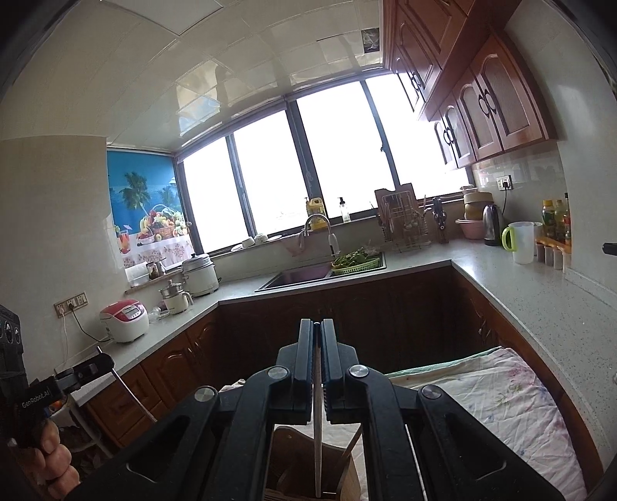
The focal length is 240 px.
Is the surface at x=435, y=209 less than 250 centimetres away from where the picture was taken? yes
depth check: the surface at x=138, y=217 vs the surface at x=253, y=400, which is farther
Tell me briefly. I'd go with the surface at x=138, y=217.
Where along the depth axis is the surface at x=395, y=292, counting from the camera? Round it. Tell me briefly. 120 centimetres.
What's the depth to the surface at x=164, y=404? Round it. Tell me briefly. It's roughly 88 centimetres from the lens.
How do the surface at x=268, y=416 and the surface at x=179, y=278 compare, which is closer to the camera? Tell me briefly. The surface at x=268, y=416 is closer to the camera.
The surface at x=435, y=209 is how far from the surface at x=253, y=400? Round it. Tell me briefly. ~158 centimetres
